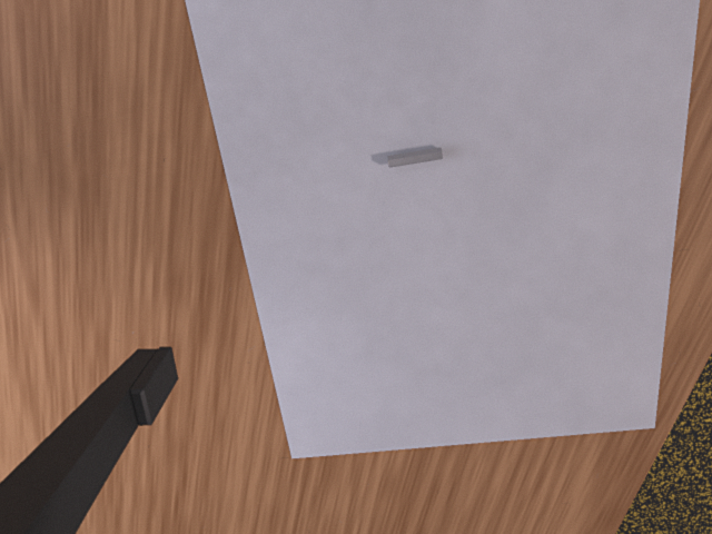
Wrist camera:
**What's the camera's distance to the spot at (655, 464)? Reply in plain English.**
The depth is 160.1 cm.

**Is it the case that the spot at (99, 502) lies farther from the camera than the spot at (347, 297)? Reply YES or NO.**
YES

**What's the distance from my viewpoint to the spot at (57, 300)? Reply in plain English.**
About 40.6 cm.

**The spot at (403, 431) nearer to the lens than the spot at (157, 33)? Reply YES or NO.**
NO

